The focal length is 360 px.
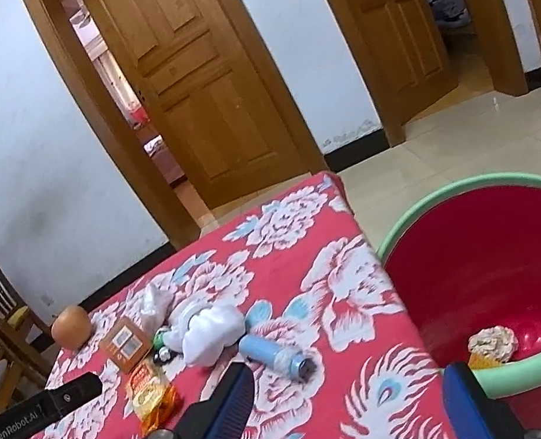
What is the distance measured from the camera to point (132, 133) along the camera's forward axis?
1979 mm

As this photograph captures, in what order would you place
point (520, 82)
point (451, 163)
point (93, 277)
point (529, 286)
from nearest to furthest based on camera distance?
point (529, 286) → point (451, 163) → point (520, 82) → point (93, 277)

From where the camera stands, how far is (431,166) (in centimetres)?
151.9

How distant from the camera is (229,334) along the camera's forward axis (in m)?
0.29

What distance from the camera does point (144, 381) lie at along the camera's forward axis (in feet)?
0.95

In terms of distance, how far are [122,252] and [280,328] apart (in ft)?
6.74

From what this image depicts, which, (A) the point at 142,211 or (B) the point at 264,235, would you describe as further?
(A) the point at 142,211

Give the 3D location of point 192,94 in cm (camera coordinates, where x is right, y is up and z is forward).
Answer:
(-49.4, 75.8, 207.8)

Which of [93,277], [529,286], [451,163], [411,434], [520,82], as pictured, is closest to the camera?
[411,434]

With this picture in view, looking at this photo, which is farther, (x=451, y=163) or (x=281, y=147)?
(x=281, y=147)

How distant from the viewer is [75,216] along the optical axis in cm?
198.6

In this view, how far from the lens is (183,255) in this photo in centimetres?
54.4

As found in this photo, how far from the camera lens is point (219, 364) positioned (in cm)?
29.3

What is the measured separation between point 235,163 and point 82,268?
3.988ft

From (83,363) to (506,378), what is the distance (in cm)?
52.6

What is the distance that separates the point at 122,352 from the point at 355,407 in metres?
0.24

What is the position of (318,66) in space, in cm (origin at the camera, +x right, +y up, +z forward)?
(20.6, 77.6, 170.0)

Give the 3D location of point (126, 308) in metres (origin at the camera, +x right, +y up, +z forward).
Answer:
(-0.228, -0.127, 0.516)

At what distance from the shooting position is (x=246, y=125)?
2.10m

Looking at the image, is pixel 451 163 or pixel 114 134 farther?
pixel 114 134

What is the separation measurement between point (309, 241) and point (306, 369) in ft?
0.55

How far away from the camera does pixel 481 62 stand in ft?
8.22

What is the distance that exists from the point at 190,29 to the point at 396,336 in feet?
6.84
